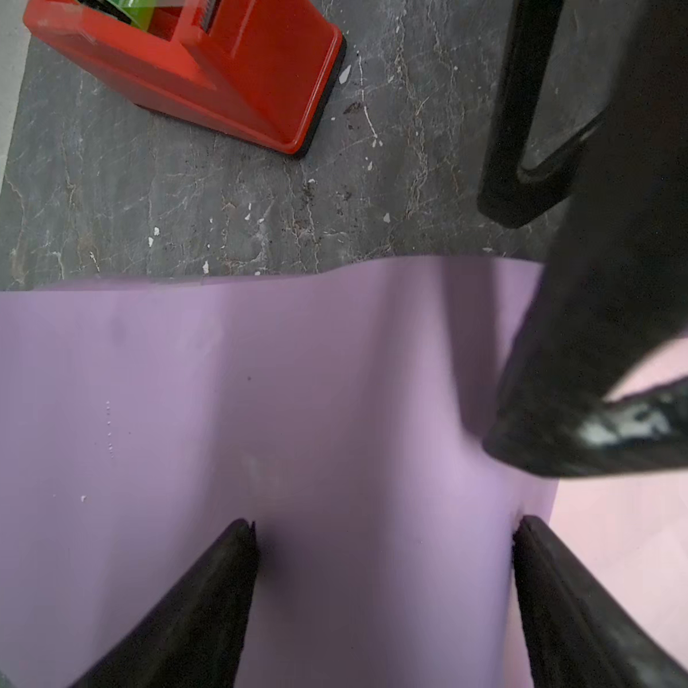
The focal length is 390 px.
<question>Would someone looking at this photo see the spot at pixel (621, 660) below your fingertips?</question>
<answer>yes</answer>
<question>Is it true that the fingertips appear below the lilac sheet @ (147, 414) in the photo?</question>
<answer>yes</answer>
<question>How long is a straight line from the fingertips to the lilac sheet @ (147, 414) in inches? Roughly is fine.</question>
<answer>3</answer>
